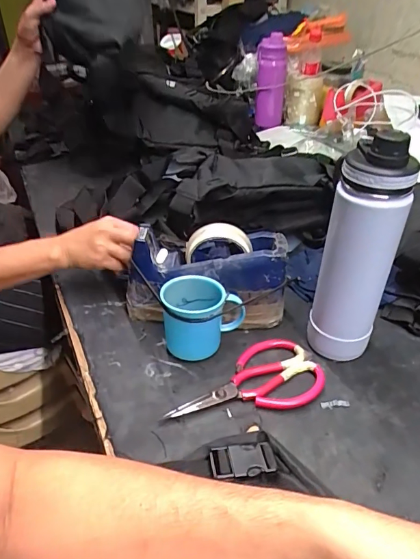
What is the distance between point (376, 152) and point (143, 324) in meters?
0.356

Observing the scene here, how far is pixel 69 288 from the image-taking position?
617mm

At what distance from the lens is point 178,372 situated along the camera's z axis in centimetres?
50.5

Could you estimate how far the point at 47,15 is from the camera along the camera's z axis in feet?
2.300

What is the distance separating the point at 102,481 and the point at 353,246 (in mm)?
320

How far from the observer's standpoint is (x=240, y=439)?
0.404 m

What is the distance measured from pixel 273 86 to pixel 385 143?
862 millimetres

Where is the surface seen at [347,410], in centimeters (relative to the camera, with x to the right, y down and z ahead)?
(15.2, 14.5, 46.5)

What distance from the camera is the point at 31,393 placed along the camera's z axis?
84.9 cm

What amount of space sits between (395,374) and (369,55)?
118.8 cm

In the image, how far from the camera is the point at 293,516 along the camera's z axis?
0.904 ft

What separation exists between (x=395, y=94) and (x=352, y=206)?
0.860m

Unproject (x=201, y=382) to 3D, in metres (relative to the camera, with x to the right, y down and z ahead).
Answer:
(-0.010, 0.121, 0.494)

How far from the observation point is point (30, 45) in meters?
0.873

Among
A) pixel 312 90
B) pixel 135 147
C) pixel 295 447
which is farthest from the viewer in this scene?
pixel 312 90

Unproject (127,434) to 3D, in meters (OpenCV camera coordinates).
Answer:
(-0.086, 0.161, 0.439)

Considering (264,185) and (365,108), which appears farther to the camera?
(365,108)

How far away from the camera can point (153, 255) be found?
555 mm

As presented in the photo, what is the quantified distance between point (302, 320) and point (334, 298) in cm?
10.4

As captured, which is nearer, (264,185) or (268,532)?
(268,532)

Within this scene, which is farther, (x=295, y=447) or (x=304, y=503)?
(x=295, y=447)

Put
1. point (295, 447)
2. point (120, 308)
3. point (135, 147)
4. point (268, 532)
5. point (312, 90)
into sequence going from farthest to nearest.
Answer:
point (312, 90)
point (135, 147)
point (120, 308)
point (295, 447)
point (268, 532)

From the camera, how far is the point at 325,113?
118.4 cm
